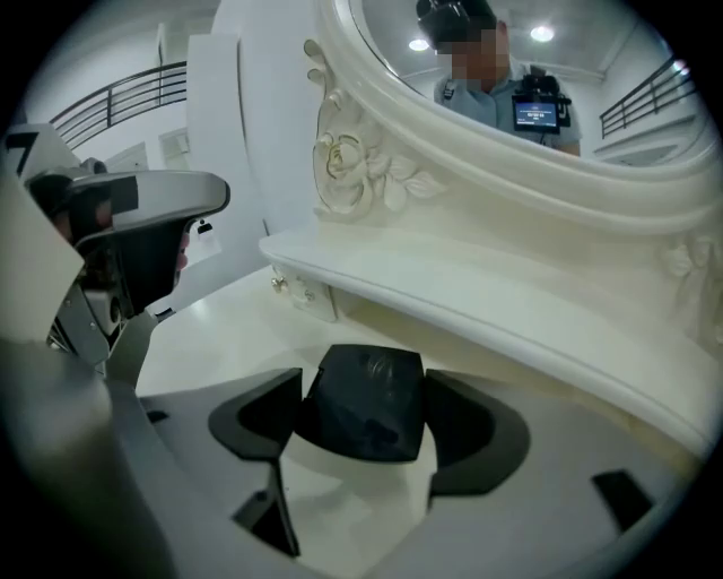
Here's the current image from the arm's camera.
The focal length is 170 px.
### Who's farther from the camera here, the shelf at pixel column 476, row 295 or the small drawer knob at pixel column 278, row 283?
the small drawer knob

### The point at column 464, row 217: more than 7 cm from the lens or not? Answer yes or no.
yes

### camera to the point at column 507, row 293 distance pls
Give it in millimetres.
88 mm

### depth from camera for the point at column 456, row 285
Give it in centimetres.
10.2 cm

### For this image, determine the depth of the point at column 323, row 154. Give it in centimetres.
22.1 cm

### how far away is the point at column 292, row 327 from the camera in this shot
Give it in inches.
8.4 in

